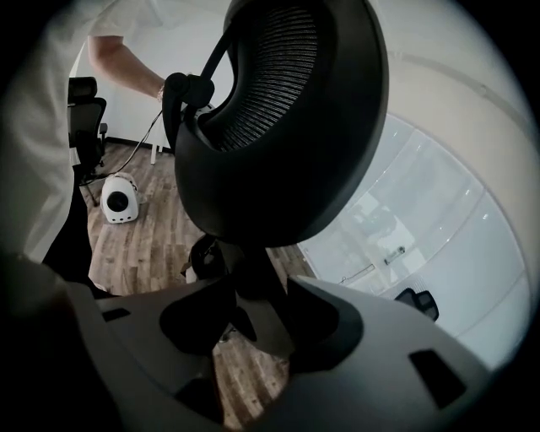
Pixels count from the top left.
the spot at x=384, y=215 camera range: 1.17 m
measured distance the spot at x=329, y=252 to the spot at x=162, y=165: 2.80 m
the spot at x=162, y=219 camera range: 1.06 m
